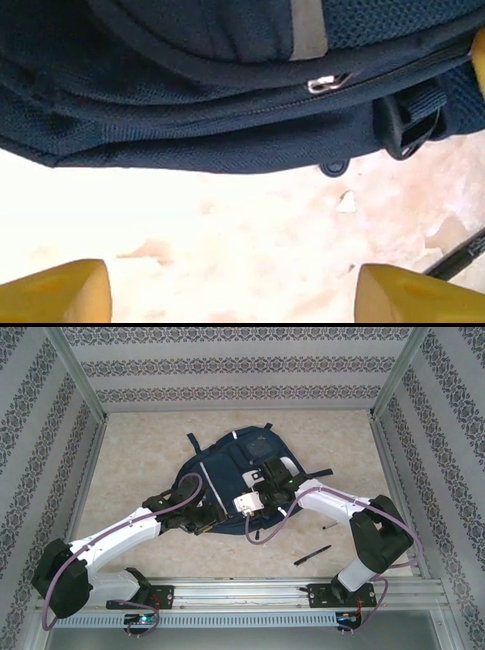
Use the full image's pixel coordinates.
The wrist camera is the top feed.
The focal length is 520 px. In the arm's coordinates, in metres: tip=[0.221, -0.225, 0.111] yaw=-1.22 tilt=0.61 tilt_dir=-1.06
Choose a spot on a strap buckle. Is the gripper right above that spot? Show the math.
Strap buckle: pixel (407, 123)
Spot straight below the gripper: (103, 155)
Gap right in the picture ≈ 0.114 m
Gap up in the picture ≈ -0.013 m, after correcting for the viewing angle (in raw pixels, the point is above the landing spot)
Picture right, in the arm's axes = (cos(yaw), sin(yaw)) = (cos(-1.22), sin(-1.22)) = (0.344, -0.939)
Picture up, in the arm's axes = (-sin(yaw), cos(yaw)) = (0.939, 0.344)
Move = gap right × picture right + gap up × picture up = 0.114 × (0.344, -0.939) + (-0.013) × (0.939, 0.344) = (0.027, -0.112) m
Goal = tip + move = (0.221, -0.225) + (0.027, -0.112) = (0.248, -0.337) m
Length of the move = √(0.027² + (-0.112)²) = 0.115 m
Lined up (within 0.02 m)? 0.115 ≥ 0.02, so no
